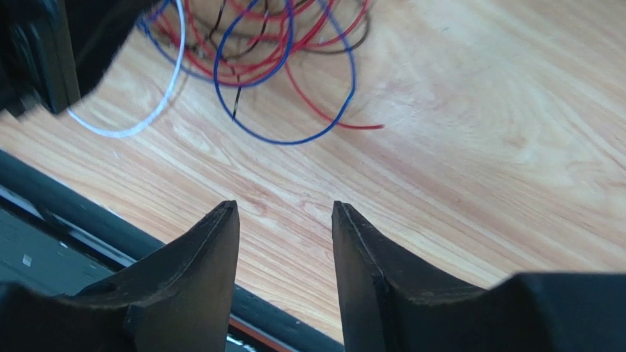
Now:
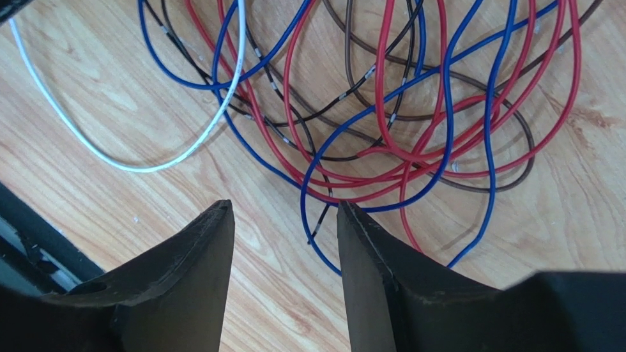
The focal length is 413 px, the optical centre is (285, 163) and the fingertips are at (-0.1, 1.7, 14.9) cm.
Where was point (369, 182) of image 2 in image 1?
[260, 65]
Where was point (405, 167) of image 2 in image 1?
[282, 48]
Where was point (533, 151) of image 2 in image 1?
[364, 12]
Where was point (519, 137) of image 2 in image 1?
[358, 6]
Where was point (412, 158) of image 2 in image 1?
[285, 41]
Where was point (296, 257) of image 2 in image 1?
[237, 149]
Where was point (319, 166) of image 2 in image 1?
[225, 62]
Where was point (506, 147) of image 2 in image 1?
[352, 16]
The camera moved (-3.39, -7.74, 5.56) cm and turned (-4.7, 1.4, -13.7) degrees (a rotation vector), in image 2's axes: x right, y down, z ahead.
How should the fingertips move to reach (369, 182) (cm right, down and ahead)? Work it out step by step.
Match in image 1: (260, 65)
Lens distortion: small
Without the rotation = (260, 65) rotated by (4.7, -1.4, 13.7) degrees = (278, 24)
Parallax in y = 24 - 182 = -158 px
Pixels from centre = 24 - 163 = -139 px
Depth = (focal length × move down - pixels from centre × move ahead) / parallax = (413 × (-7.74) - (-139) × 5.56) / (-158) = (-3196.62 - (-772.84)) / (-158) = -2423.78 / (-158) = 15.3 cm
Right of the camera = (x - centre x) × depth / focal length = (369 - 285) × 15.3 / 413 = 3.1 cm
Down from the camera = (y - centre y) × depth / focal length = (182 - 163) × 15.3 / 413 = 0.7 cm
Offset = (right, down, depth) - fingertips = (3.1, 0.7, 15.3) - (-0.1, 1.7, 14.9) = (3.2, -1.0, 0.4) cm
If I closed now, would that point be between the fingertips? maybe
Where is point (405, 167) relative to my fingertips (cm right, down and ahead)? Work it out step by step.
Match in image 1: (282, 48)
Lens distortion: small
Without the rotation = (282, 48) rotated by (4.7, -1.4, 13.7) degrees = (304, 12)
Parallax in y = 12 - 167 = -155 px
Pixels from centre = 12 - 163 = -151 px
Depth = (focal length × move down - pixels from centre × move ahead) / parallax = (413 × (-7.74) - (-151) × 5.56) / (-155) = (-3196.62 - (-839.56)) / (-155) = -2357.06 / (-155) = 15.2 cm
Right of the camera = (x - centre x) × depth / focal length = (405 - 285) × 15.2 / 413 = 4.4 cm
Down from the camera = (y - centre y) × depth / focal length = (167 - 163) × 15.2 / 413 = 0.1 cm
Offset = (right, down, depth) - fingertips = (4.4, 0.1, 15.2) - (-0.1, 1.7, 14.9) = (4.5, -1.6, 0.3) cm
If I closed now, would that point be between the fingertips? maybe
